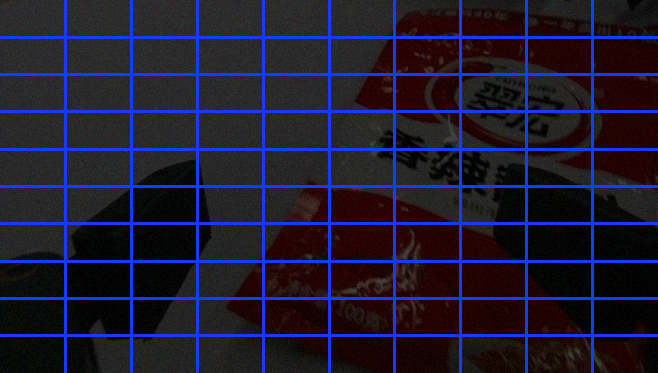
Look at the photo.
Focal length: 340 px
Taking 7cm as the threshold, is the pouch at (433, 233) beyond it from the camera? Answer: Yes
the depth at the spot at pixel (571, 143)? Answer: 16.2cm
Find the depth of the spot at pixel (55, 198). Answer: 17.1cm
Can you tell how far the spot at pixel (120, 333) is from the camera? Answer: 6.8cm
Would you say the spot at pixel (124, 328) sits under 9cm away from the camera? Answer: Yes
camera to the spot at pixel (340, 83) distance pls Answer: 20.8cm
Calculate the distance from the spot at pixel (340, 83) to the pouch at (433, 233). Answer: 11.6cm
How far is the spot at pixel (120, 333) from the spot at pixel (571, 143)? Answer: 19.3cm
